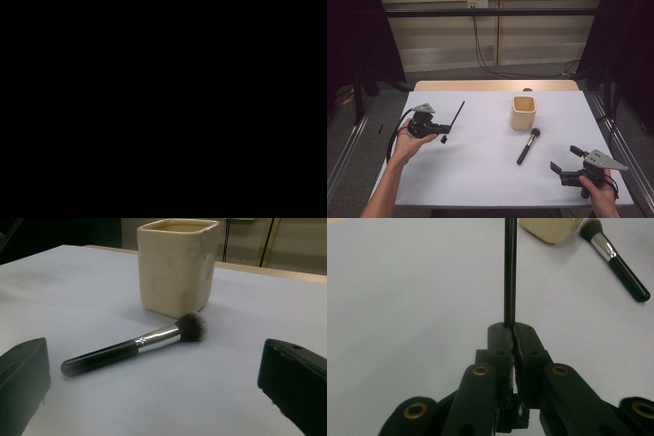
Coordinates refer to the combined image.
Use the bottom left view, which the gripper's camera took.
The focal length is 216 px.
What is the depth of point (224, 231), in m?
1.33
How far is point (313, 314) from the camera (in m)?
0.27
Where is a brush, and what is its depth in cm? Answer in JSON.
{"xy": [135, 346], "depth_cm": 22.5}
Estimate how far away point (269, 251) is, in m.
1.26
